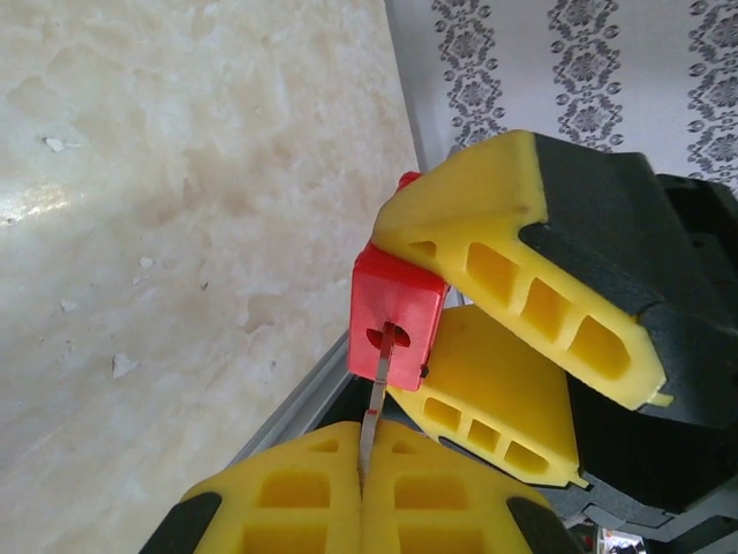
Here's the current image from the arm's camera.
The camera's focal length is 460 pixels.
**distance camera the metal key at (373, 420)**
8.5 centimeters, roughly.

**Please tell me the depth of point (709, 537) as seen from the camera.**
Depth: 10.9 centimeters.

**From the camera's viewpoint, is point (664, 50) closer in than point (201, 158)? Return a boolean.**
false

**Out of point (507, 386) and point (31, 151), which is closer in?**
Point (507, 386).

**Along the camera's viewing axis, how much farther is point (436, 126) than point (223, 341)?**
Just about 32.5 centimeters.

